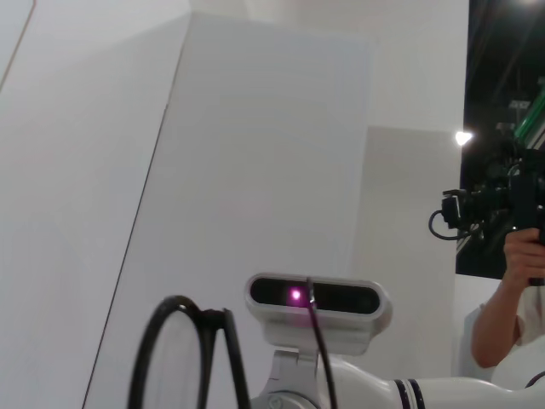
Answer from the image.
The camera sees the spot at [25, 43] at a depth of 60.8 cm.
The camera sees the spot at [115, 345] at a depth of 85.0 cm.
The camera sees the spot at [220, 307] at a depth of 87.6 cm.
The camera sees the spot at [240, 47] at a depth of 105.8 cm.
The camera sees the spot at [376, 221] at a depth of 190.2 cm.
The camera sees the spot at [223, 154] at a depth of 97.4 cm.
